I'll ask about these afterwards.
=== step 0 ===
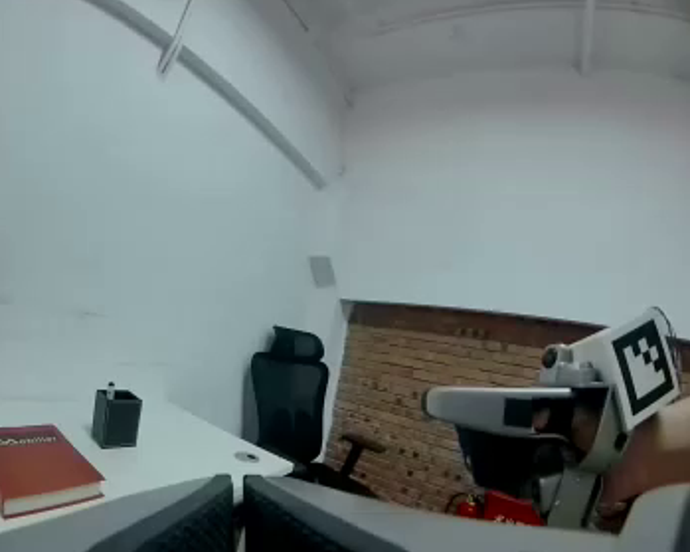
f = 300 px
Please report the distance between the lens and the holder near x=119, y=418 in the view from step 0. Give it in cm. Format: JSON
{"result_cm": 45}

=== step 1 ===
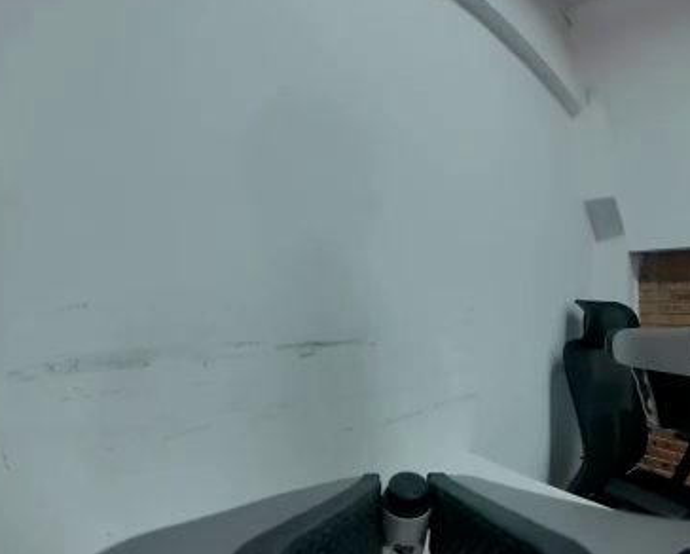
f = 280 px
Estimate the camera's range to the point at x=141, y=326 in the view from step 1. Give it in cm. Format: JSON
{"result_cm": 31}

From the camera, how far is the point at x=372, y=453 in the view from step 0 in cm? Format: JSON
{"result_cm": 169}

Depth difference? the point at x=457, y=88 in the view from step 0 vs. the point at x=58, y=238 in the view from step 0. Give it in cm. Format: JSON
{"result_cm": 144}

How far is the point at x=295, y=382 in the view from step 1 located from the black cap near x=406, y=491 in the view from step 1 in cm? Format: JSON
{"result_cm": 32}

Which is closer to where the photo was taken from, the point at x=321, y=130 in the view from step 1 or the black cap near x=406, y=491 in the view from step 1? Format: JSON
{"result": "black cap near x=406, y=491 in the view from step 1"}

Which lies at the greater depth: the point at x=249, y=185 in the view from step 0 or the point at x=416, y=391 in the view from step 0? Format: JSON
{"result": "point at x=416, y=391 in the view from step 0"}

